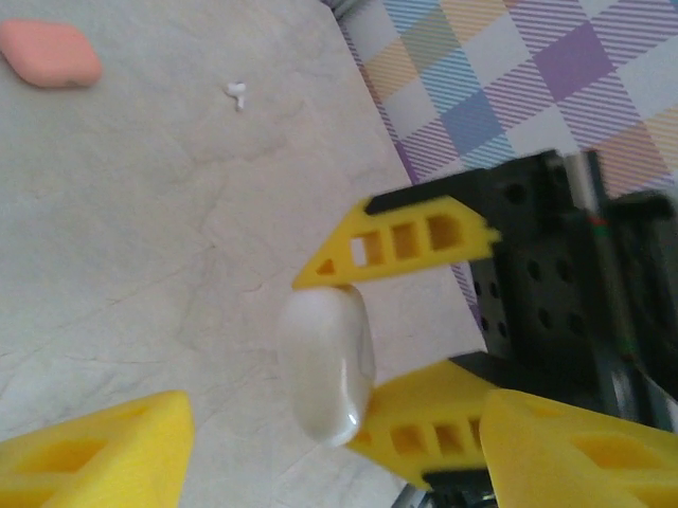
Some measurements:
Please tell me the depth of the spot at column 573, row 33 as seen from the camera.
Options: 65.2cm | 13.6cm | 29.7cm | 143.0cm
65.2cm
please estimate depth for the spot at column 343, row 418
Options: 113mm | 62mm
113mm
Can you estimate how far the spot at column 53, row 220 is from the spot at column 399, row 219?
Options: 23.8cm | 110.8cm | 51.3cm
23.8cm
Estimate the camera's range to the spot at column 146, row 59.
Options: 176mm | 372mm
372mm
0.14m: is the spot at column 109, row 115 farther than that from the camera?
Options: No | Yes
Yes
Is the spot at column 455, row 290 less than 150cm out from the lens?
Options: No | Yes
Yes
